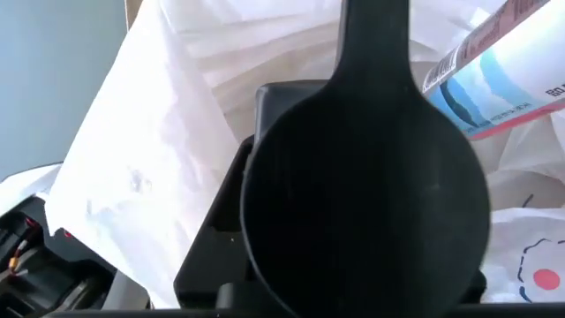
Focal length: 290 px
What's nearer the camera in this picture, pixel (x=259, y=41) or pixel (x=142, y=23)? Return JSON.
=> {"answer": "pixel (x=142, y=23)"}
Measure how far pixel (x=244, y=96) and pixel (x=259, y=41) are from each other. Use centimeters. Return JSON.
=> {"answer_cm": 3.7}
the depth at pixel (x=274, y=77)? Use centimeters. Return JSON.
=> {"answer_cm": 20.2}
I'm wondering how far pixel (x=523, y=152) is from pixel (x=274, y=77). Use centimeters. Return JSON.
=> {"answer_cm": 17.3}
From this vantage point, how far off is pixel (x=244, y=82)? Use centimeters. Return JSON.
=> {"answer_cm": 19.7}
